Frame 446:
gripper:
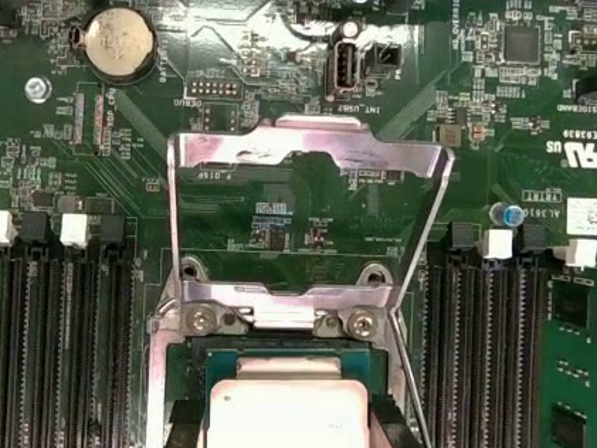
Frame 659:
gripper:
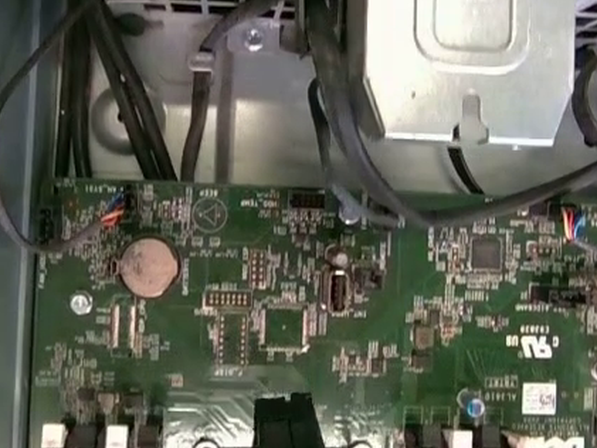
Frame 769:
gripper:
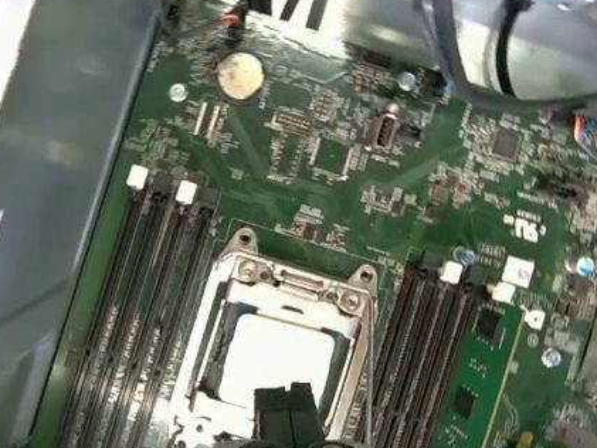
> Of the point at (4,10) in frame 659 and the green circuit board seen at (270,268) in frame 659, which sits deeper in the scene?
The green circuit board seen at (270,268) in frame 659, I'd say.
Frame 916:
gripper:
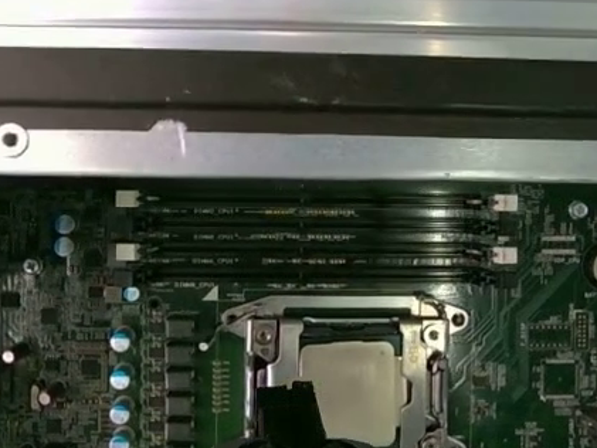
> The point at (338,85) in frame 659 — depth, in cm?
Estimated at 13.4 cm.
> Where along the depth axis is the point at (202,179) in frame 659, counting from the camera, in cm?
21.4 cm, roughly.
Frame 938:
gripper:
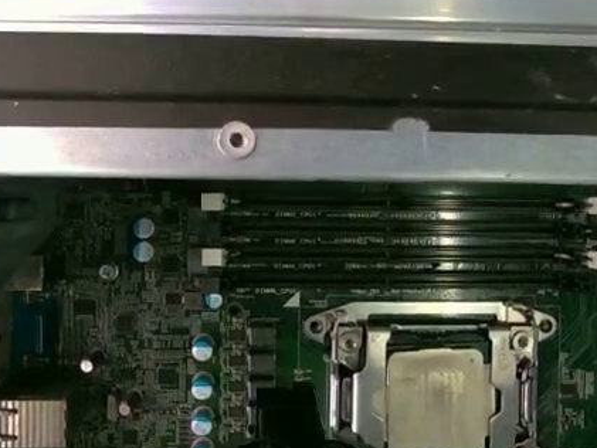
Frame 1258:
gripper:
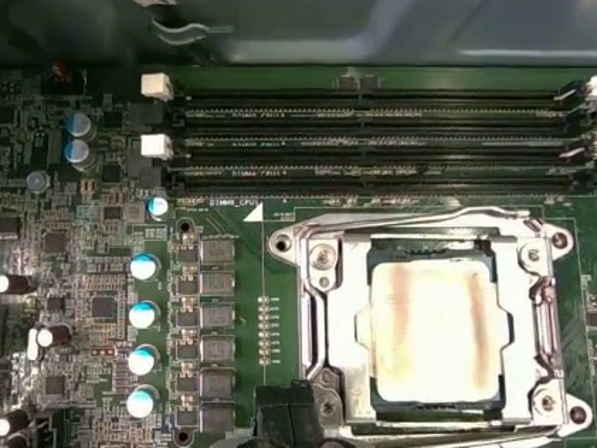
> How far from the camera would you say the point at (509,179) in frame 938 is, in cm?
Looks like 7.7 cm.
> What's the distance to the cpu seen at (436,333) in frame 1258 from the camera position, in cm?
I'd estimate 18.2 cm.
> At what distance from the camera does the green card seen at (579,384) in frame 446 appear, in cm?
Looks like 16.0 cm.
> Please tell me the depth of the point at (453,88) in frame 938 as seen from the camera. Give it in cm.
7.4 cm, roughly.
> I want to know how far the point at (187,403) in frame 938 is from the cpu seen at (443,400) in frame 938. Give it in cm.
Around 9.9 cm.
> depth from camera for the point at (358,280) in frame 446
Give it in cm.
17.1 cm or so.
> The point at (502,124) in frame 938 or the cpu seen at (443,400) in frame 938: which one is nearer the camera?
Closer: the point at (502,124) in frame 938
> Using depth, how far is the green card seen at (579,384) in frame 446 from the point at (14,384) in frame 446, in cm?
I'd say 15.7 cm.
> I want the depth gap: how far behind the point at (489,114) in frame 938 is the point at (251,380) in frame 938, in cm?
14.4 cm behind.
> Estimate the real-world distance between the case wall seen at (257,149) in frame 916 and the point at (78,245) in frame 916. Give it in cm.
roughly 16.4 cm
